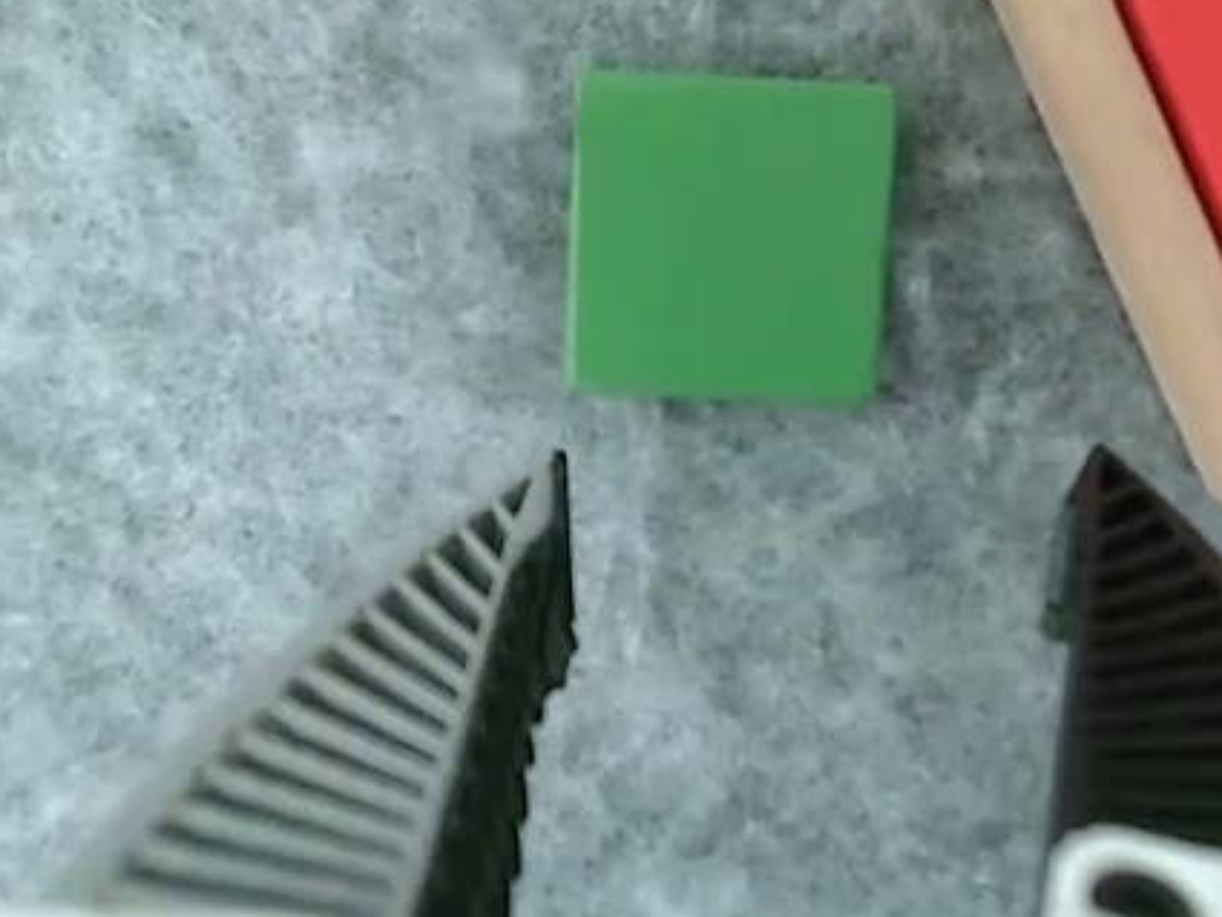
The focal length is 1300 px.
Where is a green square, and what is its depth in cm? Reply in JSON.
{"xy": [734, 240], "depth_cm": 13.2}
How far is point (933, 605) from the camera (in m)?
0.146
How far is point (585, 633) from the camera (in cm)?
14.8
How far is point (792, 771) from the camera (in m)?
0.150
